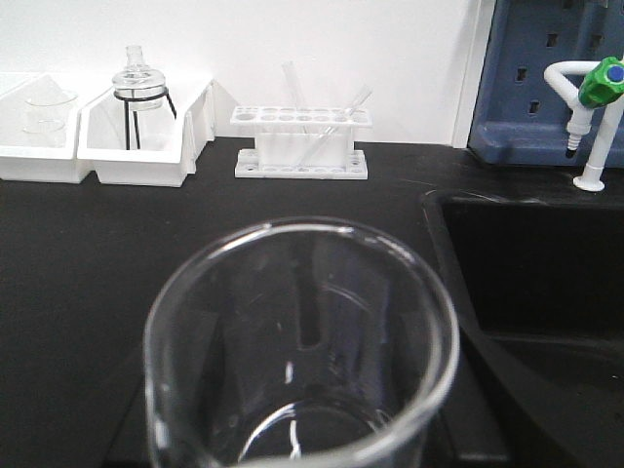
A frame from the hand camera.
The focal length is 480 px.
[INFO] pixel (482, 98) z-depth: 83.4 centimetres
[INFO] pixel (119, 311) z-depth: 52.5 centimetres
[INFO] pixel (484, 296) z-depth: 81.8 centimetres
